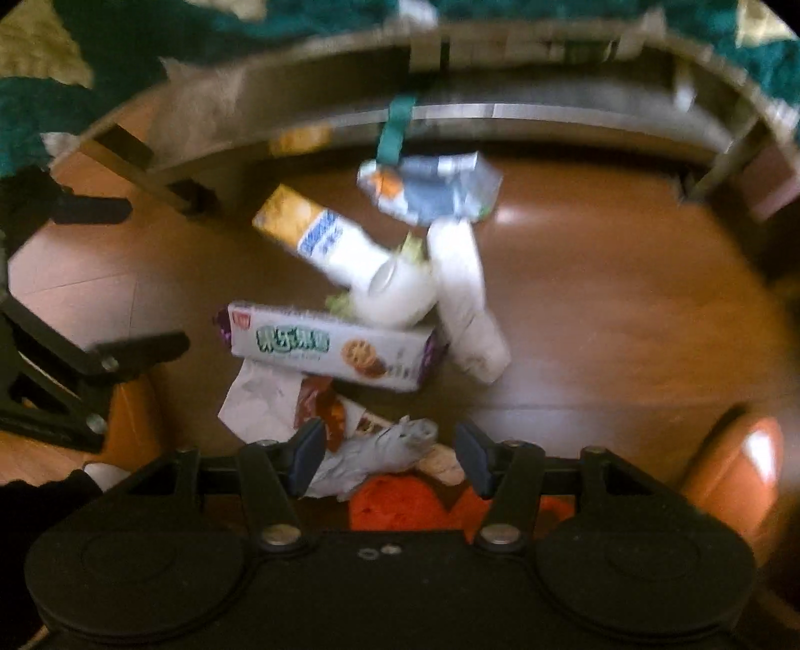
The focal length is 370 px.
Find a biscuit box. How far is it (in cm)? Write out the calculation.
Location: (329, 347)
Opposite edges: (328, 375), (335, 318)
Size in the image = √((335 - 328)² + (375 - 318)²) = 57 px
Actual size ≈ 4.6 cm
Distance from the camera = focal length × actual size / size in the image = 370 × 4.6 / 57 = 29.9 cm
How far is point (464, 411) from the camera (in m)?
0.31
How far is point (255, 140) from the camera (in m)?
0.26
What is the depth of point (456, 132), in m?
0.25
